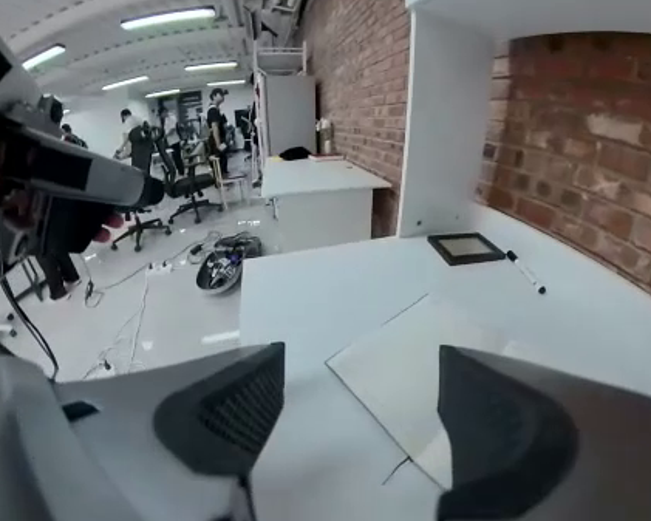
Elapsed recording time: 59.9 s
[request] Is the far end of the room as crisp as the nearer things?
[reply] No, the people and chairs in the background look rather soft and blurry.
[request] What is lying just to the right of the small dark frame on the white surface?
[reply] A black and white marker pen
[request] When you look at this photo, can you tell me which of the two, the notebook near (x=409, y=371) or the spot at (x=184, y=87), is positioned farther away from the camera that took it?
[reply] spot at (x=184, y=87)
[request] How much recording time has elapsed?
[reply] The elapsed recording time is 59.9 seconds.
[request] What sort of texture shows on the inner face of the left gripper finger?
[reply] It has a dark, grid-like pattern of small raised or recessed marks.
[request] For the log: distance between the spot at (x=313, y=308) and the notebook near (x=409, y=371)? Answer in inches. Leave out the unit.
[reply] 6.8
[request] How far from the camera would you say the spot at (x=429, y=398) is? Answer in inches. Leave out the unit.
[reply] 9.2
